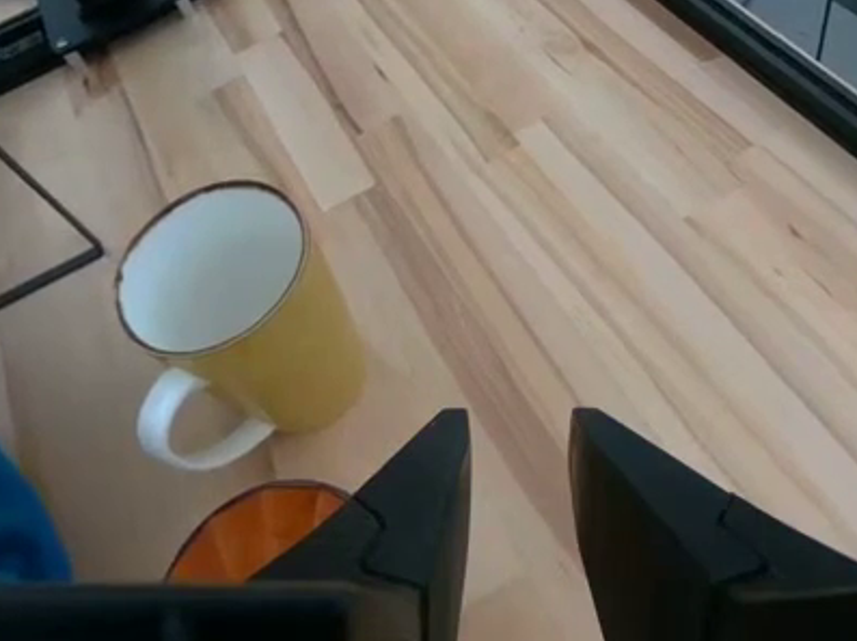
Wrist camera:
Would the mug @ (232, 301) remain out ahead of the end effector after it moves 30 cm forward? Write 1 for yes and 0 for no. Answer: 0
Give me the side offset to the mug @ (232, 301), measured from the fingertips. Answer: Left by 11.8 cm
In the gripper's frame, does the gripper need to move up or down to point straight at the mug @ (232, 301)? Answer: Down
